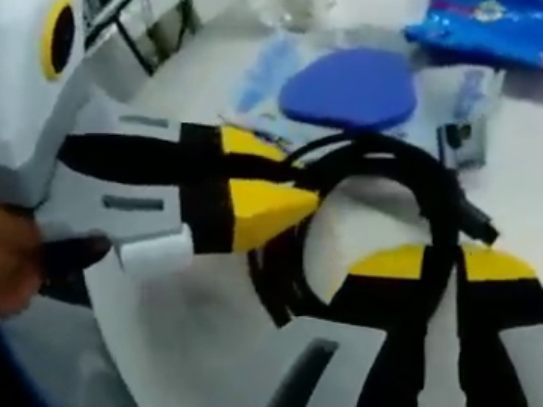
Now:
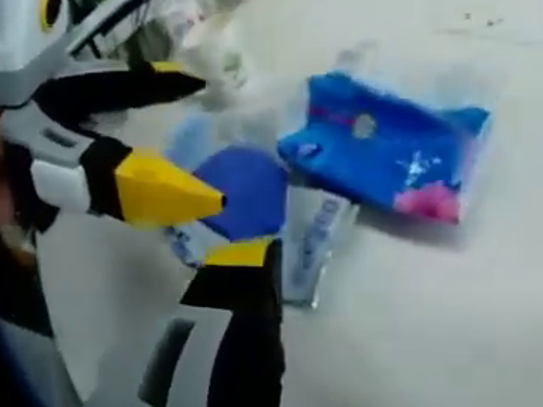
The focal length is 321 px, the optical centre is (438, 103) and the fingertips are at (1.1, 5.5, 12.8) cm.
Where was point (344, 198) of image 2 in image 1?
[486, 67]
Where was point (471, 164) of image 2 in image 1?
out of view
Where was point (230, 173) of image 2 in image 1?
[341, 72]
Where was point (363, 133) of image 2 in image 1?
[491, 16]
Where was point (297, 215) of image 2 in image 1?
[435, 91]
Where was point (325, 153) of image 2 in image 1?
[457, 34]
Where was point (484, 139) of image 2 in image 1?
out of view
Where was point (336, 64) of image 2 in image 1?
out of view
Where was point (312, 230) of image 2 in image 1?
[461, 96]
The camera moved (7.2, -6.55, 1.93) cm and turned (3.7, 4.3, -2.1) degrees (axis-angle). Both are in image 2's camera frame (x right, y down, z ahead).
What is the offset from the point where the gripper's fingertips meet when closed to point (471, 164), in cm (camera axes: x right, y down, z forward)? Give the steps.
Same point in image 1: out of view, so can't triangulate
Estimated depth ≈ 17.4 cm
Right of the camera = (x - centre x) · depth / focal length = (471 - 438) · 17.4 / 321 = 1.8 cm
Down from the camera = (y - centre y) · depth / focal length = (164 - 103) · 17.4 / 321 = 3.3 cm
From the fingertips = (right, down, depth) - fingertips = (1.8, 3.3, 17.4) - (1.1, 5.5, 12.8) = (0.7, -2.2, 4.6) cm
Would closing now pinch that exact spot? no
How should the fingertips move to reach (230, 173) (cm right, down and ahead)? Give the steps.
Same point in image 1: (341, 72)
Lens distortion: too large to triangulate
Estimated depth ≈ 20.5 cm
Right of the camera ≈ -16.0 cm
Down from the camera ≈ 5.4 cm
From the fingertips = (right, down, depth) - fingertips = (-16.0, 5.4, 20.5) - (1.1, 5.5, 12.8) = (-17.1, -0.1, 7.7) cm
Would closing now pinch that exact spot? no
